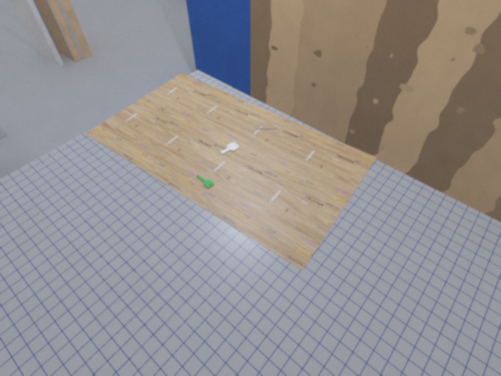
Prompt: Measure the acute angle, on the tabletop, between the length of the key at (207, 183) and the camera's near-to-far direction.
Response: 46 degrees

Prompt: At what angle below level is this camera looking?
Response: 50 degrees

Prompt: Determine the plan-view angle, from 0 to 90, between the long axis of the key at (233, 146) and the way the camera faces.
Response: 51 degrees

